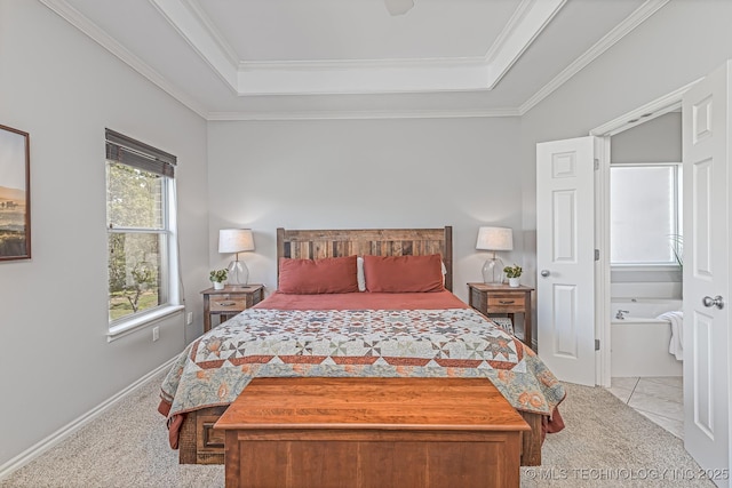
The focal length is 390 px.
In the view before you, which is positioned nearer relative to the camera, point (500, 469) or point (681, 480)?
point (500, 469)

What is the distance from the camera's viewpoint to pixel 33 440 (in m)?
2.20

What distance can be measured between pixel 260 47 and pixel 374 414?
3185mm

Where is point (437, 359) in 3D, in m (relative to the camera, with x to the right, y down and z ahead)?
(0.40, 0.64, 2.17)

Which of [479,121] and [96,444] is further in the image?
[479,121]

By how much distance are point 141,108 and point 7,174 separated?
1.42 metres

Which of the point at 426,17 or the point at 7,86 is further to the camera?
the point at 426,17

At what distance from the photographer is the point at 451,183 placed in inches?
176

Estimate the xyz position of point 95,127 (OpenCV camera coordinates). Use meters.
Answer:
(-1.87, -0.81, 2.72)

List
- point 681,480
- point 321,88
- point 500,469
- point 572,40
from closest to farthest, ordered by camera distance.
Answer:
point 500,469 < point 681,480 < point 572,40 < point 321,88

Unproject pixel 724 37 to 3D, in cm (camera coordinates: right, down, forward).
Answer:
(183, -106, 201)

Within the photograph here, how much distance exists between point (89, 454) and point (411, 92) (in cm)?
372

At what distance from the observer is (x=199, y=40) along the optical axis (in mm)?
3018

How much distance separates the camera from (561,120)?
144 inches

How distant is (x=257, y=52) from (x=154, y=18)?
3.56ft

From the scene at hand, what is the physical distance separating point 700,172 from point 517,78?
191cm

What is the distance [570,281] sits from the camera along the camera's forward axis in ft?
10.9

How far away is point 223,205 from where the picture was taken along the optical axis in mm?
4527

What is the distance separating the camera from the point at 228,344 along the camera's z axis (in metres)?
2.23

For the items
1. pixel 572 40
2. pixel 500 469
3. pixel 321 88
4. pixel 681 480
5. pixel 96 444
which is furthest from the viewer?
pixel 321 88

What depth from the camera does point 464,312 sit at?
2.83 metres

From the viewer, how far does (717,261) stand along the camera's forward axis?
75.7 inches

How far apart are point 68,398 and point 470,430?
244 centimetres
